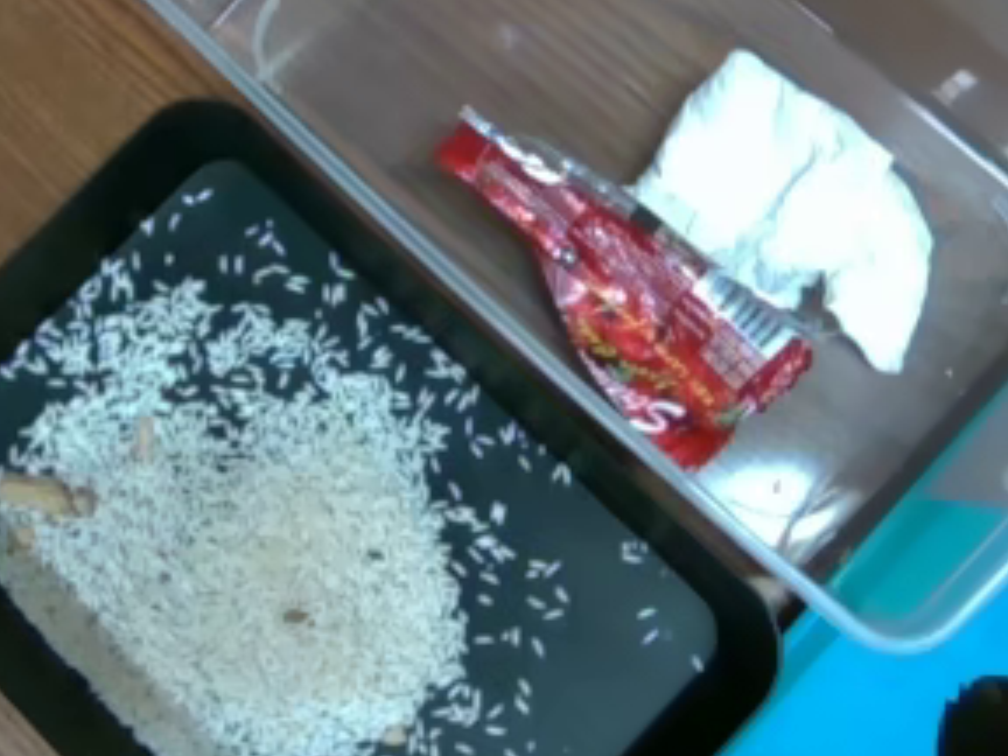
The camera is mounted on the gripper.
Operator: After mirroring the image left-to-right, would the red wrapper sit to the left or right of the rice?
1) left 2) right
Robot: 1)
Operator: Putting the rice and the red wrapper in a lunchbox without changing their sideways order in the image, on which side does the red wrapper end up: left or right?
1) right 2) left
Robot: 1)
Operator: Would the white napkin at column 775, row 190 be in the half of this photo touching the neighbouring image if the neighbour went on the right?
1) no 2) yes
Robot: 2)
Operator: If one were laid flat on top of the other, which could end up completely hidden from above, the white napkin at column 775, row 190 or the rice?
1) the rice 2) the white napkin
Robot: 2)
